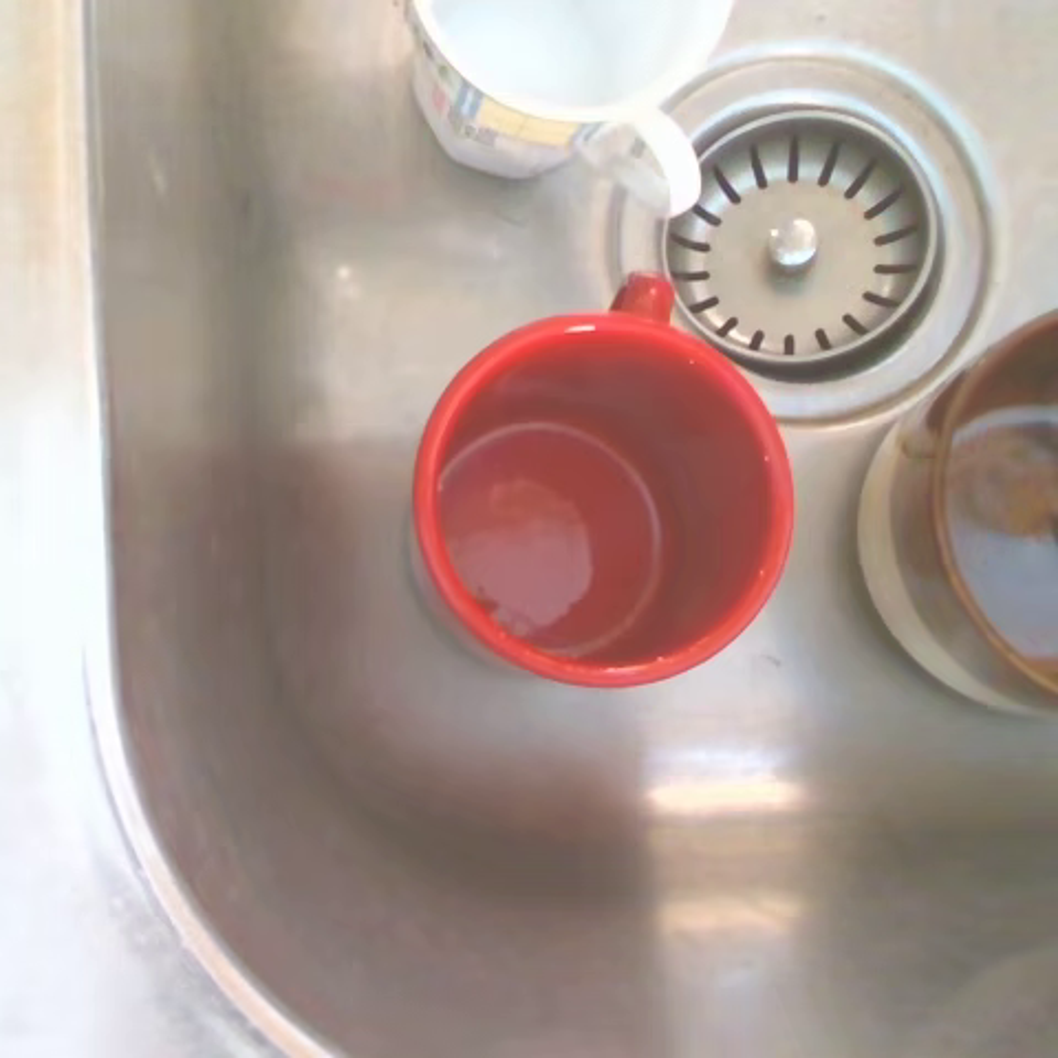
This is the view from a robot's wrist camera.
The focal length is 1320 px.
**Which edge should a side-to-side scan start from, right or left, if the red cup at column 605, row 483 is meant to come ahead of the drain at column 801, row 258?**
Left

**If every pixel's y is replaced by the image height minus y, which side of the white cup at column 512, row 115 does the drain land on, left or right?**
Right

